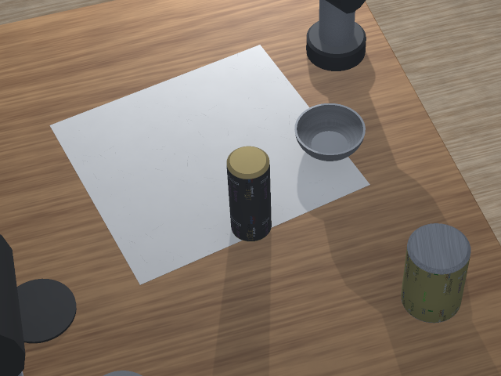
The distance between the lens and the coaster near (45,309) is 1.41 meters.
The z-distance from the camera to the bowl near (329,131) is 1.59 meters.
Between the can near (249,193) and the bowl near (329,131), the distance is 0.24 meters.
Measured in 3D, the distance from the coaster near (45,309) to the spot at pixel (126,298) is 0.10 meters.
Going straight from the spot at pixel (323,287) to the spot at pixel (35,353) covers 0.36 meters.
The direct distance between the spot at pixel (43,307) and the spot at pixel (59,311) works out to 0.02 meters.
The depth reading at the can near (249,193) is 1.39 meters.
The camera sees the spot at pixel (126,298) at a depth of 1.42 meters.
